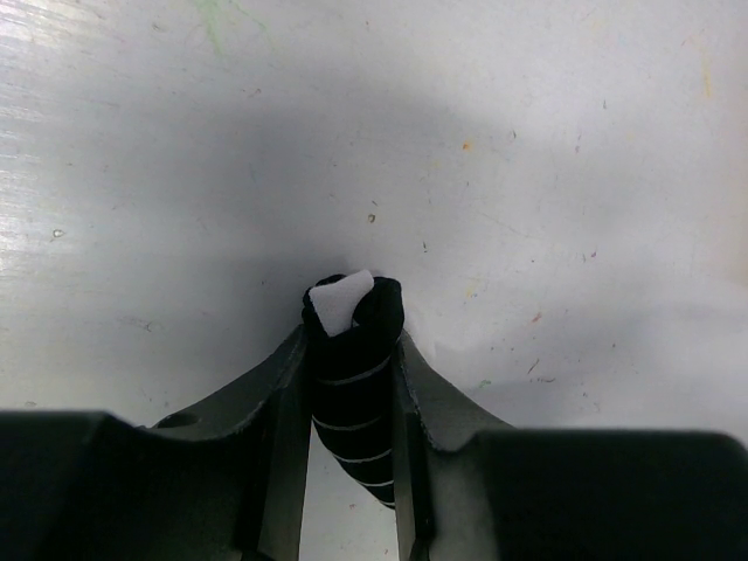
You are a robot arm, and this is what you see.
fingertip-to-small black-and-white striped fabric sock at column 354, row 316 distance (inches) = 0.6
